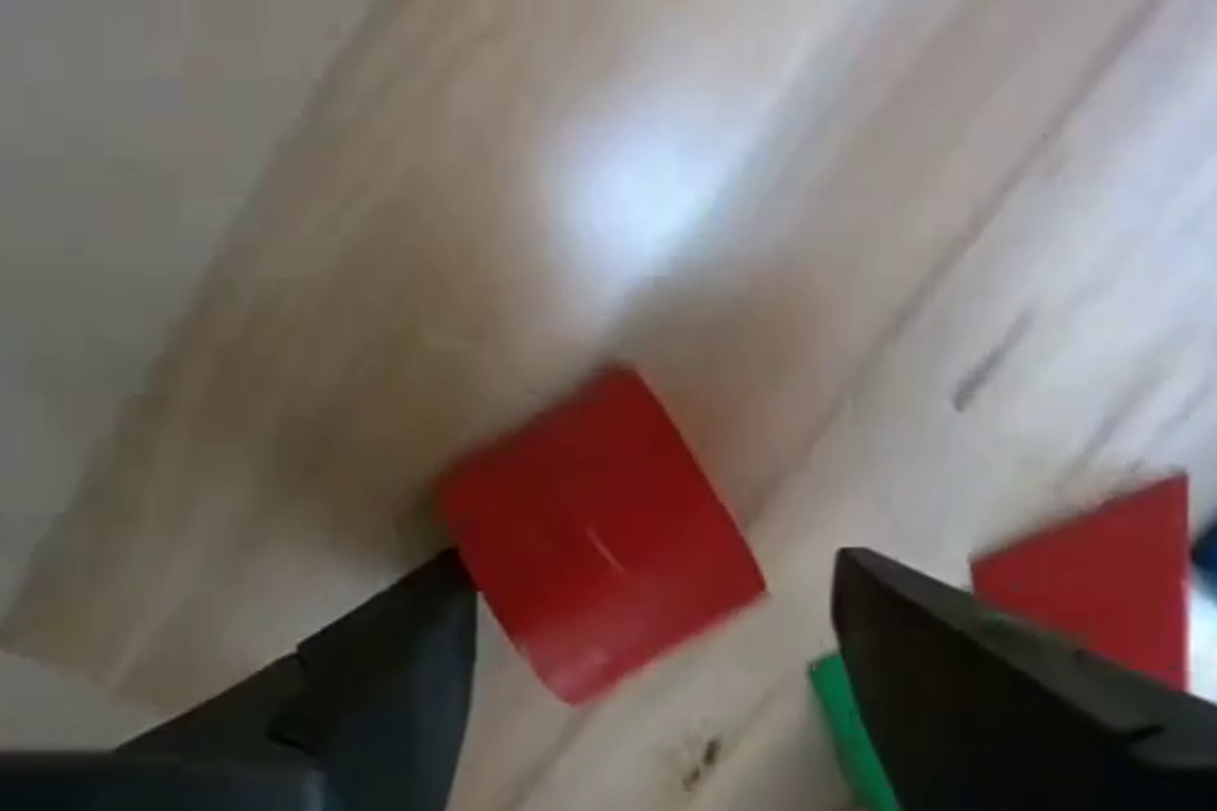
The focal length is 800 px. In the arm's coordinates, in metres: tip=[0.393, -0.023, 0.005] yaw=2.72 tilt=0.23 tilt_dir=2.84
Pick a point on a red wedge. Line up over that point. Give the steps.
Red wedge: pixel (1087, 597)
Where the gripper would land: (664, 583)
Offset right in the picture: about 0.068 m
Offset up in the picture: about -0.009 m
Picture right, in the arm's axes = (cos(yaw), sin(yaw)) = (cos(2.72), sin(2.72)) = (-0.912, 0.409)
Picture up, in the arm's axes = (-sin(yaw), cos(yaw)) = (-0.409, -0.912)
Move = offset right * picture right + offset up * picture up = 0.068 * (-0.912, 0.409) + (-0.009) * (-0.409, -0.912) = (-0.058, 0.036) m
Target = tip + move = (0.393, -0.023) + (-0.058, 0.036) = (0.335, 0.013) m
Distance to move = sqrt((-0.058)^2 + 0.036^2) = 0.068 m
Lined up before the move (within 0.02 m)? 0.068 >= 0.02, so no
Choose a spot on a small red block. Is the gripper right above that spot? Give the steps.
Small red block: pixel (599, 536)
Where the gripper would land: (664, 583)
Offset right in the picture: about -0.011 m
Offset up in the picture: about 0.013 m
Picture right, in the arm's axes = (cos(yaw), sin(yaw)) = (cos(2.72), sin(2.72)) = (-0.912, 0.409)
Picture up, in the arm's axes = (-sin(yaw), cos(yaw)) = (-0.409, -0.912)
Move = offset right * picture right + offset up * picture up = -0.011 * (-0.912, 0.409) + 0.013 * (-0.409, -0.912) = (0.005, -0.016) m
Target = tip + move = (0.393, -0.023) + (0.005, -0.016) = (0.398, -0.039) m
Distance to move = sqrt(0.005^2 + (-0.016)^2) = 0.017 m
Lined up (within 0.02 m)? 0.017 < 0.02, so yes
